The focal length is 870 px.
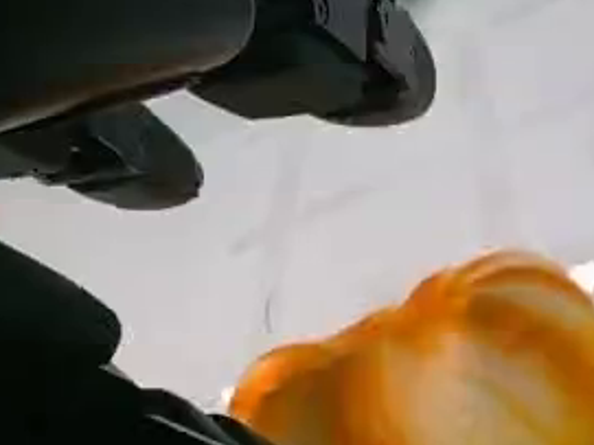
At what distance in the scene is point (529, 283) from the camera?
0.619 ft

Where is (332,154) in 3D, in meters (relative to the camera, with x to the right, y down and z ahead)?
(0.015, -0.029, 0.382)

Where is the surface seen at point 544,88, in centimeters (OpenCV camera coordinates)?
(9.3, -5.1, 33.4)

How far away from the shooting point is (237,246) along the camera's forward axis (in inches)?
14.38

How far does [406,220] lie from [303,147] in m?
0.099

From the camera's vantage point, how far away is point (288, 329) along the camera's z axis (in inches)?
11.98

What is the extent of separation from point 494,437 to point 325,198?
0.195 meters

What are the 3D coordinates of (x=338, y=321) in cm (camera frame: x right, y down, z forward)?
(1.4, 3.4, 29.3)

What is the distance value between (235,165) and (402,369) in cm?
26.0

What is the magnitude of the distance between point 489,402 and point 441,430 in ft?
0.040

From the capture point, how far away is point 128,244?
0.423 metres

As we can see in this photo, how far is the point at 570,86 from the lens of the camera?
0.326 m

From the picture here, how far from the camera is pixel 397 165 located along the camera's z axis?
0.347 m

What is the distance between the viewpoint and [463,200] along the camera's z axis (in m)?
0.307

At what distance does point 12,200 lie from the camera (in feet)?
1.853

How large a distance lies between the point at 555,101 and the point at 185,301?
16.3 cm

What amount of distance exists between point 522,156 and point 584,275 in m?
0.070

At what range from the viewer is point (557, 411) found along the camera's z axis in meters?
0.179
